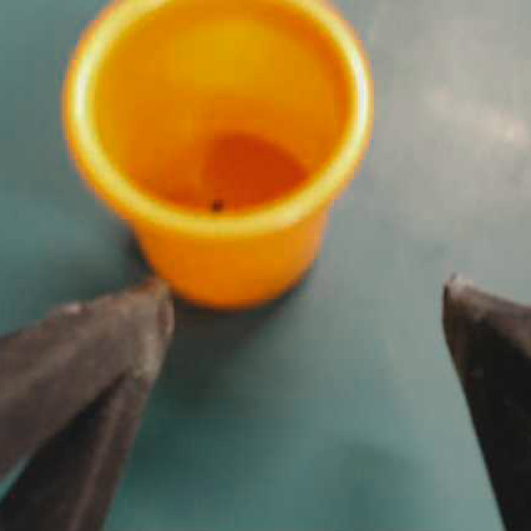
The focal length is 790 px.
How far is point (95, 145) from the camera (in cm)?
16.3
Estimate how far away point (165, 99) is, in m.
0.20
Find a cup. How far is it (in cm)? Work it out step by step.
Location: (238, 249)
Edges: (70, 144), (368, 144)
Apparent size = 368 − 70 = 298 px
Actual size ≈ 6.2 cm
Depth = focal length × actual size ÷ apparent size = 790 × 6.2 ÷ 298 = 16.4 cm
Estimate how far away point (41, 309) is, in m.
0.21
